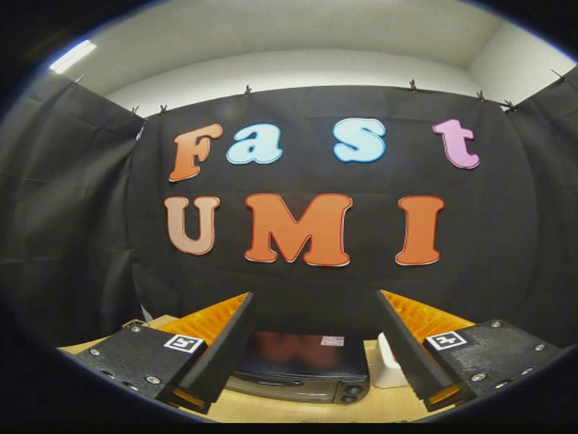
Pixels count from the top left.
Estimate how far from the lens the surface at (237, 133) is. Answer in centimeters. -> 83.1
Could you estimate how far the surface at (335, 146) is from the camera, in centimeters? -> 74.5
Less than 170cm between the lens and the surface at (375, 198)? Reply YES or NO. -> YES.
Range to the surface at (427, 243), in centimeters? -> 66.1
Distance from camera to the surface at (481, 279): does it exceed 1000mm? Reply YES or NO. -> NO.
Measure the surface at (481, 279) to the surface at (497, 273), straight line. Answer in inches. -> 3.4
